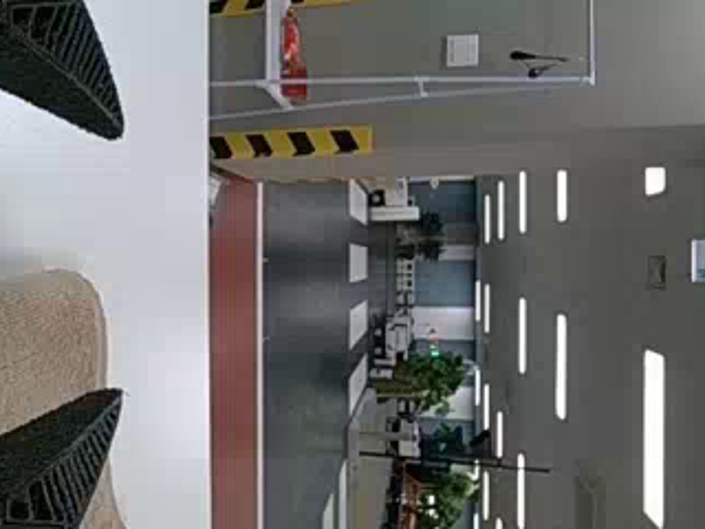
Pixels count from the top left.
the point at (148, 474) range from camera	36.8 cm
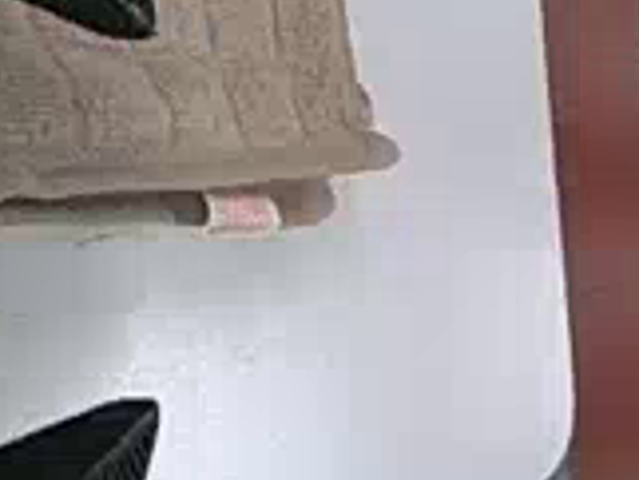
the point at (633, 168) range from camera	270.4 cm
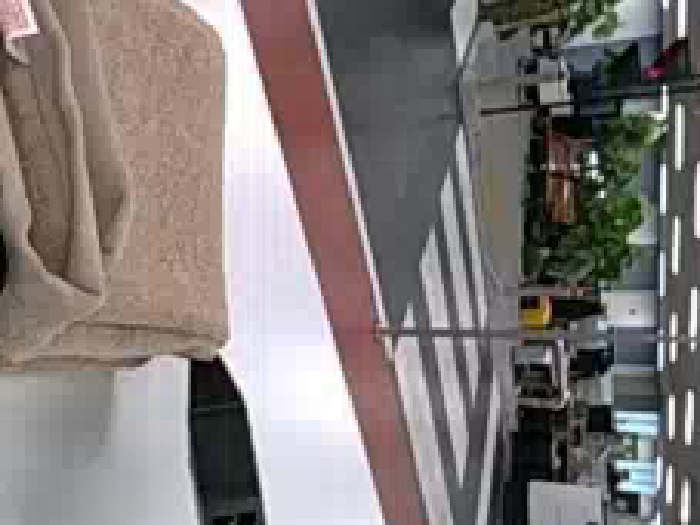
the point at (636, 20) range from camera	835.5 cm
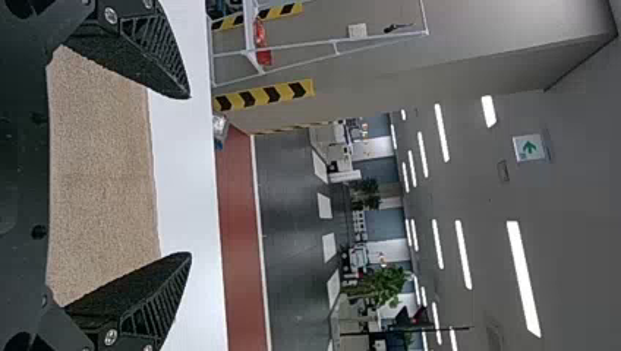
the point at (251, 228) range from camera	308.1 cm
